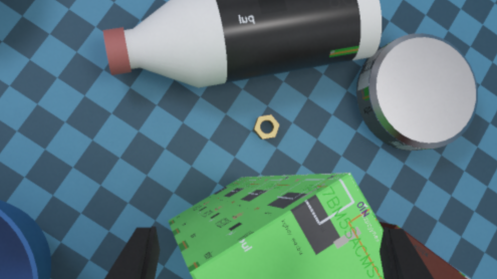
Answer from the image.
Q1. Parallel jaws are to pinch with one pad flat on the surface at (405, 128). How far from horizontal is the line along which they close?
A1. 89 deg

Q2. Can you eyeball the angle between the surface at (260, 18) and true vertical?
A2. 88 deg

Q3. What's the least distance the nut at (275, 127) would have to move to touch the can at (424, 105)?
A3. 2.5 in

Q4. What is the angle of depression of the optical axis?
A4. 80 deg

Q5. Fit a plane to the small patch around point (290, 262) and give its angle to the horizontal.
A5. 0 deg

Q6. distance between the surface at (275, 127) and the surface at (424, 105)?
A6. 4.2 in

